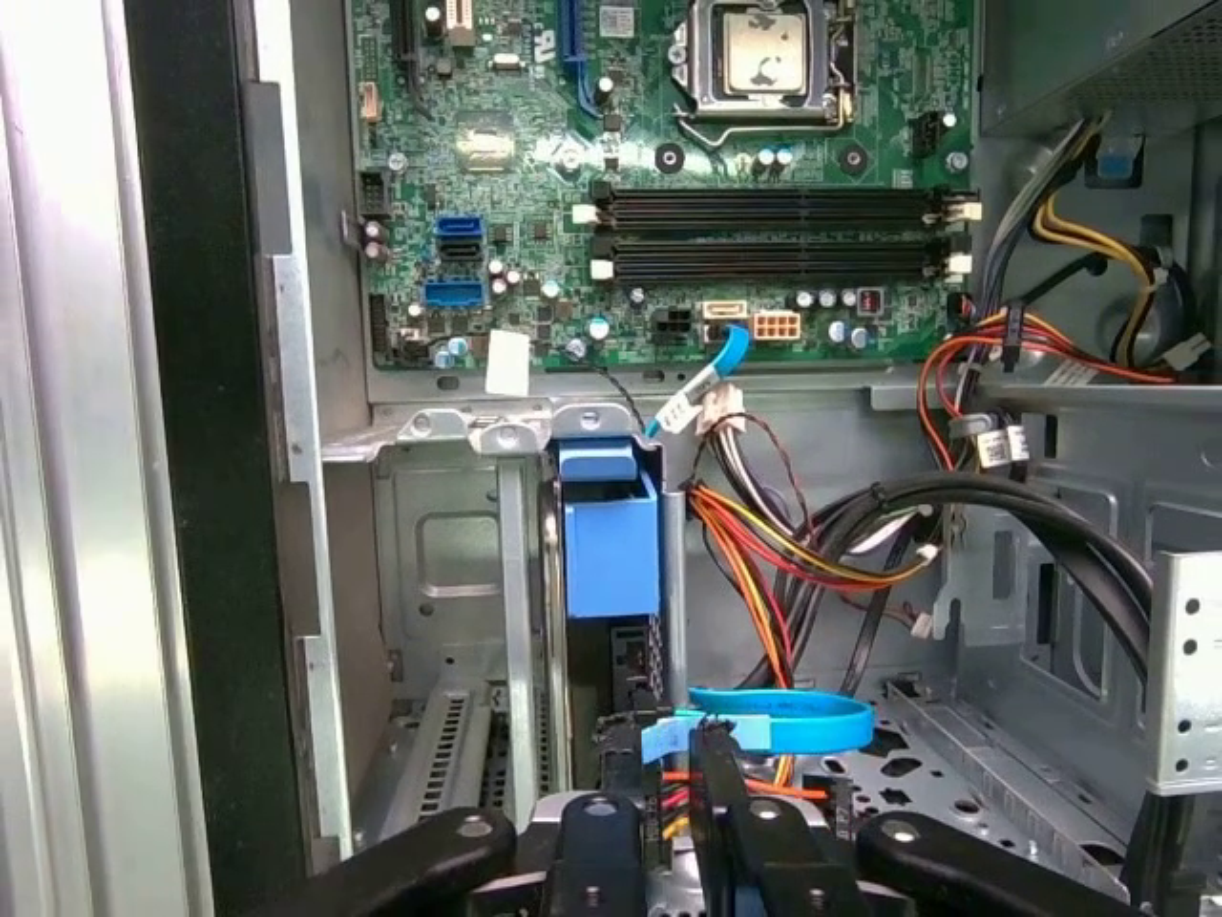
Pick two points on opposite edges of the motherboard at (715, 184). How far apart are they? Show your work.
Real span ≈ 24.8 cm
Opposite edges: (358, 184), (970, 184)
Span in the image = 970 - 358 = 612 px
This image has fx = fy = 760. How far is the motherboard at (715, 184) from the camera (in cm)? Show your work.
Distance = focal length × real span / span in the image = 760 × 24.8 / 612 = 30.8 cm
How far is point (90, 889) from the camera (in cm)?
14.8
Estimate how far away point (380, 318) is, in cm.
29.6
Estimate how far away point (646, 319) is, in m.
0.305
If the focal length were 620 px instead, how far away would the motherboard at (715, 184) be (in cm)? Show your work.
Distance = focal length × real span / span in the image = 620 × 24.8 / 612 = 25.1 cm
